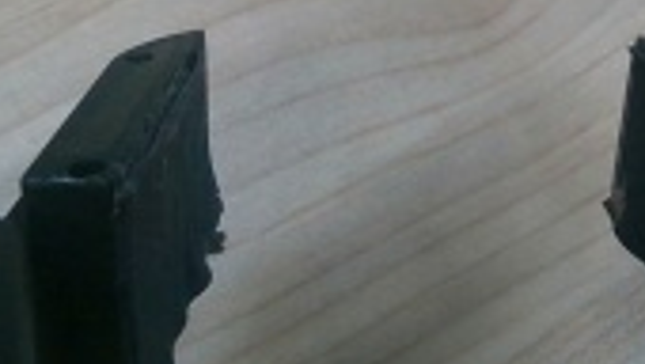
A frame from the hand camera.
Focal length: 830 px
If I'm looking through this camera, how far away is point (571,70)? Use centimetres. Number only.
14.0

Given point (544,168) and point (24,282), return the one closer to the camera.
point (24,282)

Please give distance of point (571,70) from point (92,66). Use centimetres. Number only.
8.2

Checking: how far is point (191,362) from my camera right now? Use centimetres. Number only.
12.5

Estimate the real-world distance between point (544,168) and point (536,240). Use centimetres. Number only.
1.2

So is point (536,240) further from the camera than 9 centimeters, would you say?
Yes

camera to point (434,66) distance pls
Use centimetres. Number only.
14.0

